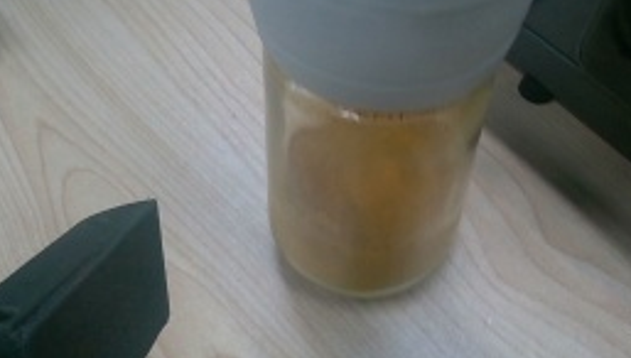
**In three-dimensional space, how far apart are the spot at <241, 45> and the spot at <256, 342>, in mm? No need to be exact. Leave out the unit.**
130

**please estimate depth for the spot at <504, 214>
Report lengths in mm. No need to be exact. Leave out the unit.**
186

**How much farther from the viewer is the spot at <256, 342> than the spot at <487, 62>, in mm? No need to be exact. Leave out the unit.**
75

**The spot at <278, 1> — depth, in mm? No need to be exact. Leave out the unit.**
85

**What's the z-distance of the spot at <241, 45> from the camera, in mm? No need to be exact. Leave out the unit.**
236

